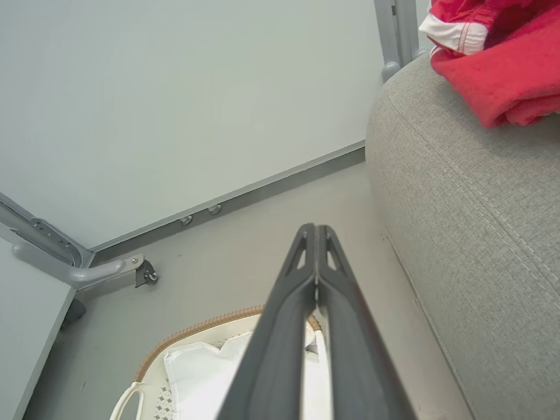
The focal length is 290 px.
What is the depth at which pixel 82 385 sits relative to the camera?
68.6 centimetres

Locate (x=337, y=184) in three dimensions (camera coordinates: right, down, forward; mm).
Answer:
(159, -73, 792)

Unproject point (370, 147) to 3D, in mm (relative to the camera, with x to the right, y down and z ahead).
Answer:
(123, -85, 387)

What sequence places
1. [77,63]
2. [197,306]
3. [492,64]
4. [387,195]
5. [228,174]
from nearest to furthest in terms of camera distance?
[492,64]
[387,195]
[77,63]
[197,306]
[228,174]

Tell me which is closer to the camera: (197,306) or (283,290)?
(283,290)

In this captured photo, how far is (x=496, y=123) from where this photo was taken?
0.19 m

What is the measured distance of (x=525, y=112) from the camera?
0.16 meters

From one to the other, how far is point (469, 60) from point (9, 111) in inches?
33.09

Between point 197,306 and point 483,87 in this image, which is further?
point 197,306

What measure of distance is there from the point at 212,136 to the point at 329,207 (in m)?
0.33

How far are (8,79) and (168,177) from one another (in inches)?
13.84

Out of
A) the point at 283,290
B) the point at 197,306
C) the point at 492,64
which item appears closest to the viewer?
the point at 283,290

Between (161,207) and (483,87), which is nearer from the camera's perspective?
(483,87)

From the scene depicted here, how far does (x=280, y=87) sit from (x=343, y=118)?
0.545 feet

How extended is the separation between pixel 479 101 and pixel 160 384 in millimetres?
549

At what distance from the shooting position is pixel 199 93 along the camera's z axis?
64.4cm

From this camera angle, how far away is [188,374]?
1.536 ft

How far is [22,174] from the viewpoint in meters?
0.75

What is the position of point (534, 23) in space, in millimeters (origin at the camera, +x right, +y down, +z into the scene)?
(164, -122, 171)

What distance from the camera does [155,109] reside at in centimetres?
66.2

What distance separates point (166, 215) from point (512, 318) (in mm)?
852

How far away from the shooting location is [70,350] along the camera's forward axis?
787 millimetres

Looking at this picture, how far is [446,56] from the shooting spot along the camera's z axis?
228 mm
